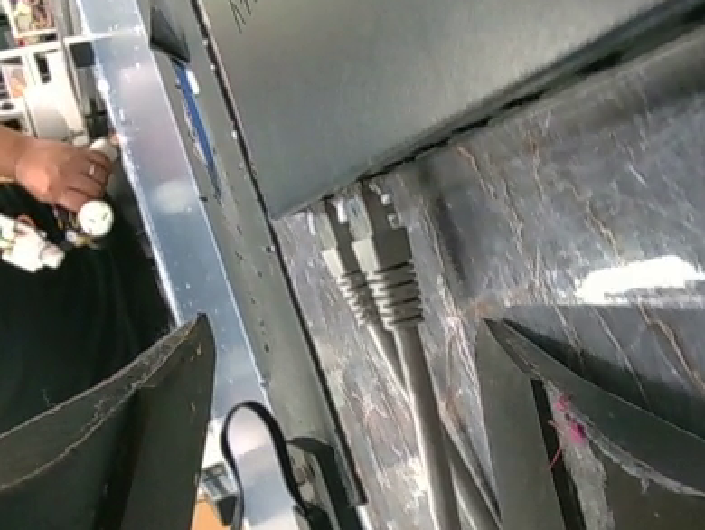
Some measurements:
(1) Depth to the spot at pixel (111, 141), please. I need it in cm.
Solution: The spot at pixel (111, 141) sits about 91.2 cm away.
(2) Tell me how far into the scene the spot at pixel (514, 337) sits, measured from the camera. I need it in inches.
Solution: I'd say 5.3 in.
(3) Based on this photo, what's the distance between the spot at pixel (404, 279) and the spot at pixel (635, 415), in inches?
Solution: About 2.7 in.
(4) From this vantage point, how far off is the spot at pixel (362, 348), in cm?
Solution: 24.0 cm, roughly.
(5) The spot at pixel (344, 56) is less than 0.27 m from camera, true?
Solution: yes
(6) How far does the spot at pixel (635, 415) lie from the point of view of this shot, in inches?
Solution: It's 3.8 in away.
